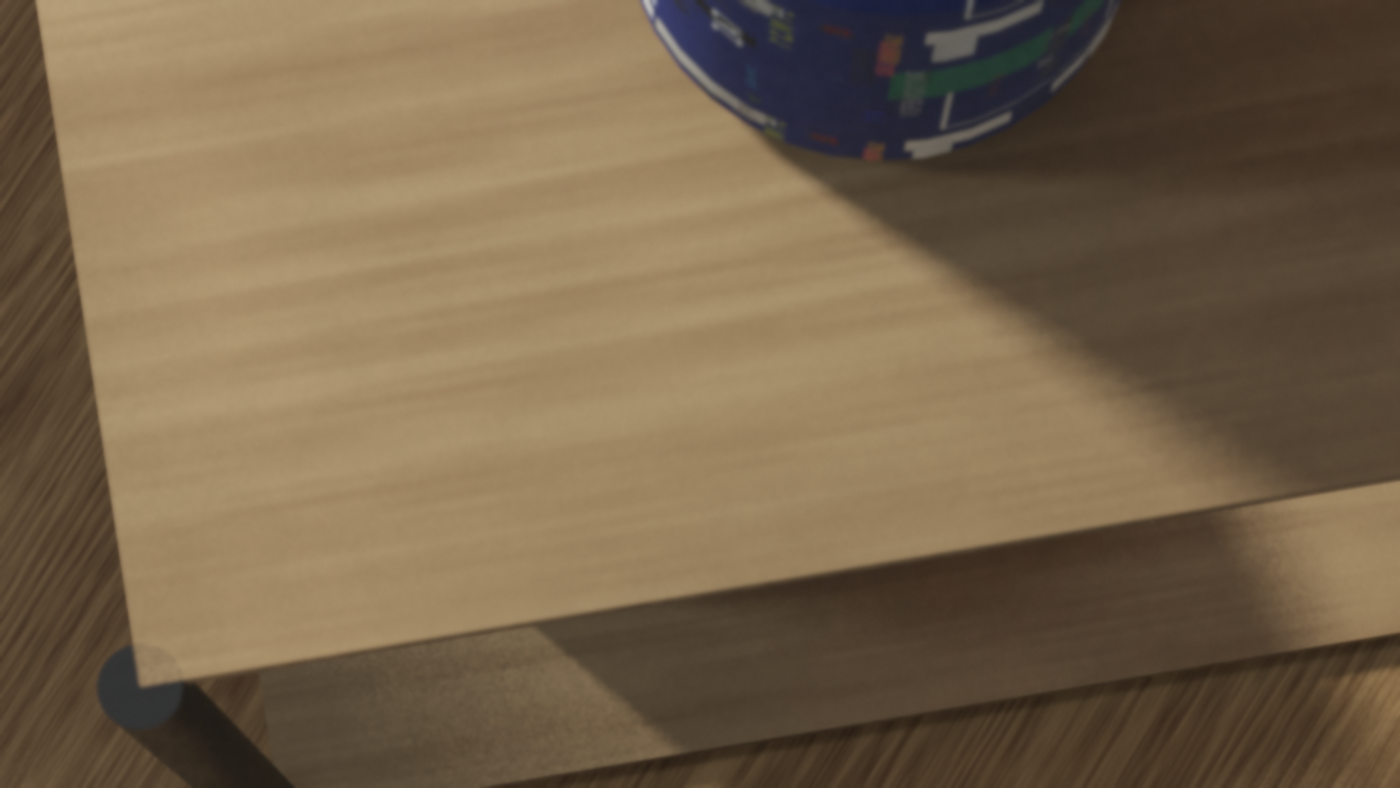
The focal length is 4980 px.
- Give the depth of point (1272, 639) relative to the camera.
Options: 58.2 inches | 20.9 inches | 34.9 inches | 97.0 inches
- 34.9 inches
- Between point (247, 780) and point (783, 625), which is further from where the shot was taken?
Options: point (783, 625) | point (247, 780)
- point (783, 625)
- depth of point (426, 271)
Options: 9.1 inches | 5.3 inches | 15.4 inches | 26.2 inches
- 26.2 inches
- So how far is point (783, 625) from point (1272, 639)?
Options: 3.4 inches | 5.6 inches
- 3.4 inches
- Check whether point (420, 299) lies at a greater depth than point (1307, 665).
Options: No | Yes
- No
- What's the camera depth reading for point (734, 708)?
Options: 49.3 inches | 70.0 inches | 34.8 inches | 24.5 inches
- 34.8 inches
